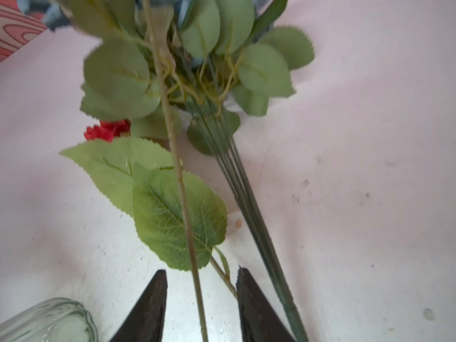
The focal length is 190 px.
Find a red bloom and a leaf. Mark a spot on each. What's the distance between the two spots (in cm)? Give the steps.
Red bloom: at (111, 130), depth ≈ 14.3 cm
Leaf: at (263, 71), depth ≈ 13.7 cm
Offset across the image ≈ 11.8 cm
Depth offset = 14.3 - 13.7 = 0.6 cm
Total distance = sqrt(offset across the image^2 + depth offset^2) = sqrt(11.8^2 + 0.6^2) = 11.8 cm
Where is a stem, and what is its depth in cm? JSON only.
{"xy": [225, 277], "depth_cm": 16.2}
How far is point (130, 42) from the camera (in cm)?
11.4
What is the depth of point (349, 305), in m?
0.132
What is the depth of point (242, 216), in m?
0.169
